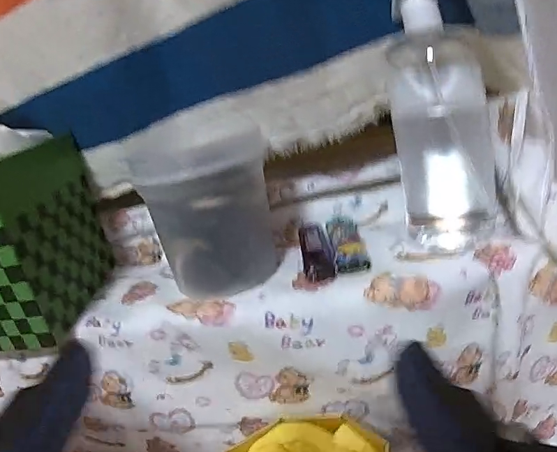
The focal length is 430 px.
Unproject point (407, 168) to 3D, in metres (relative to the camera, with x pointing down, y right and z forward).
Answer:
(-0.041, 0.092, 0.293)

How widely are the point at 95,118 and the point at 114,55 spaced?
0.056m

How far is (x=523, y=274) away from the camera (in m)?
0.243

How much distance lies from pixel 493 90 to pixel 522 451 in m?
0.269

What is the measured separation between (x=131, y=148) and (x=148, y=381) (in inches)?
7.39

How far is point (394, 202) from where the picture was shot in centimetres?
34.7

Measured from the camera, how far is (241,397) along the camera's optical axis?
29.2cm

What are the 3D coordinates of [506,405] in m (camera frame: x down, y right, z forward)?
(0.128, 0.166, 0.257)

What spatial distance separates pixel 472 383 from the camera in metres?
0.285

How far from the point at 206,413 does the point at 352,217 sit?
0.193 m

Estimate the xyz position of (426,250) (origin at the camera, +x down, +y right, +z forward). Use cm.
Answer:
(1.7, 10.0, 27.7)

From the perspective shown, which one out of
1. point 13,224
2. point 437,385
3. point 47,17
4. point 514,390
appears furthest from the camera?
point 47,17

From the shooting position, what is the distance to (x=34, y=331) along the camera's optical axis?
0.252 meters

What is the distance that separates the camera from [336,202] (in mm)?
354

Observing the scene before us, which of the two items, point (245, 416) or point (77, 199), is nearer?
point (245, 416)

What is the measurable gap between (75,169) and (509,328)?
13.90 inches

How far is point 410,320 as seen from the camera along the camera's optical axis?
10.16 inches

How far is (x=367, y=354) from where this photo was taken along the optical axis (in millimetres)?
264

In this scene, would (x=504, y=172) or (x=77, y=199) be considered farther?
(x=77, y=199)

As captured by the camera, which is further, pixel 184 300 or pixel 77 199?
pixel 77 199

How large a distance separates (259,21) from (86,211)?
210 mm

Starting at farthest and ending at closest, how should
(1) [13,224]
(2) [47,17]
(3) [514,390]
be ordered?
(2) [47,17] > (3) [514,390] > (1) [13,224]

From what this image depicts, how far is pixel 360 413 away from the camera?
0.951 feet
